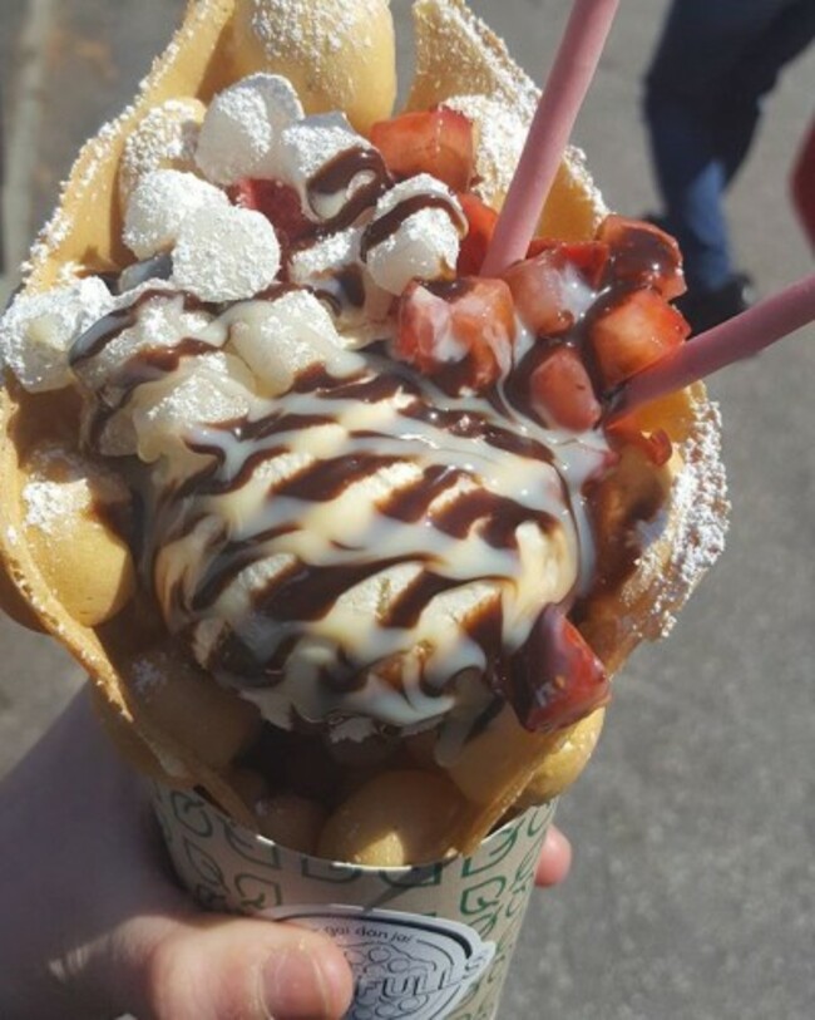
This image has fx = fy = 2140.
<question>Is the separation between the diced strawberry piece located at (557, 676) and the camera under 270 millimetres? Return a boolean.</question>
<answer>False</answer>
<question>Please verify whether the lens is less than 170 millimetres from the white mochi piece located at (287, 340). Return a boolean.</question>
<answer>False</answer>
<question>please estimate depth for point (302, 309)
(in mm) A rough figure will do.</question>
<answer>422</answer>
